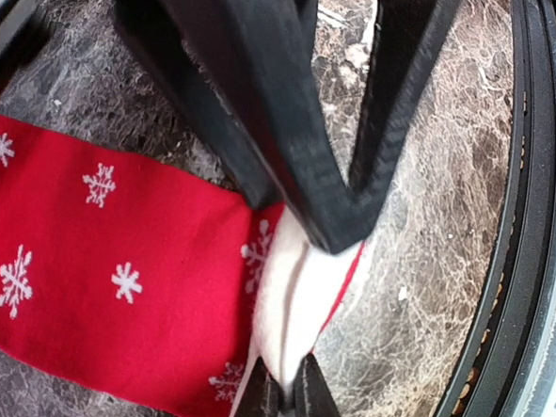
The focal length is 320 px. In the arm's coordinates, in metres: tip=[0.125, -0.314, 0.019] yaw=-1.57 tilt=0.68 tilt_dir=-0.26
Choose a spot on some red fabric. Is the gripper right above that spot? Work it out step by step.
Red fabric: pixel (166, 350)
Spot straight below the gripper: (277, 355)
Error right in the image ≈ -0.037 m
Error up in the image ≈ 0.004 m
Image right, in the arm's axes = (cos(yaw), sin(yaw)) = (cos(-1.57), sin(-1.57)) = (0.001, -1.000)
Image up, in the arm's axes = (-sin(yaw), cos(yaw)) = (1.000, 0.001)
Move = error right × image right + error up × image up = -0.037 × (0.001, -1.000) + 0.004 × (1.000, 0.001) = (0.004, 0.037) m
New position = tip + move = (0.125, -0.314) + (0.004, 0.037) = (0.129, -0.277) m
Length of the move = √(0.004² + 0.037²) = 0.037 m
Lined up (within 0.02 m)? 0.037 ≥ 0.02, so no
